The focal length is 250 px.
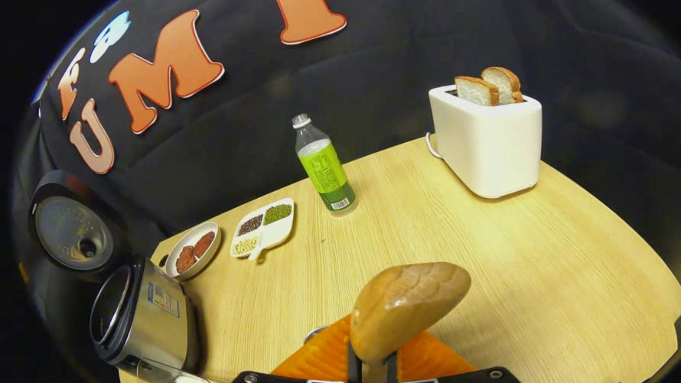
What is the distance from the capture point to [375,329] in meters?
0.076

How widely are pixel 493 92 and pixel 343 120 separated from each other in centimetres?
40.0

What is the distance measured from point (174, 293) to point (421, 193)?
1.548 ft

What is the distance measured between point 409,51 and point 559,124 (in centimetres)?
46.9

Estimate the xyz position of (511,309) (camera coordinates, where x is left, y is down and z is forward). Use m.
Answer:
(-0.173, 0.137, 0.178)

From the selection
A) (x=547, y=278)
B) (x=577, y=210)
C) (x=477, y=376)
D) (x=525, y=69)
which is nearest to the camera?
(x=477, y=376)

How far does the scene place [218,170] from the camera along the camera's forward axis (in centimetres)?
65.0

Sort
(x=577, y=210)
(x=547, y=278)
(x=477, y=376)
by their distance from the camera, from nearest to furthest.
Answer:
(x=477, y=376) → (x=547, y=278) → (x=577, y=210)

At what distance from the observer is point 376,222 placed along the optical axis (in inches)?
15.38

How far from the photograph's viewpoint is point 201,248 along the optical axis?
532 millimetres

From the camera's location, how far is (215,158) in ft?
2.061

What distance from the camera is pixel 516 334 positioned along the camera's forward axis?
0.151m

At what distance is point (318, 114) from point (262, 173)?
24.3 cm

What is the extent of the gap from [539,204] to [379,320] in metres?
0.341

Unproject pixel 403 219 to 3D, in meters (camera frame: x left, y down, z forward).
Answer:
(-0.099, 0.049, 0.372)

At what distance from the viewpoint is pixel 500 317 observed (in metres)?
0.177

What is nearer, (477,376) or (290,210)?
(477,376)

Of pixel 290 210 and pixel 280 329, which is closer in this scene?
pixel 280 329

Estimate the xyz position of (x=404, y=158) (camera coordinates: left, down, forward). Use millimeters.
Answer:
(-144, -86, 538)

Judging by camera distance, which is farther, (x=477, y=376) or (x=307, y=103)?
(x=307, y=103)

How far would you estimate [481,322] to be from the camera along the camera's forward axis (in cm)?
18.3

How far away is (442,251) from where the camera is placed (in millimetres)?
287

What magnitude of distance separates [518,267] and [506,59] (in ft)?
2.112
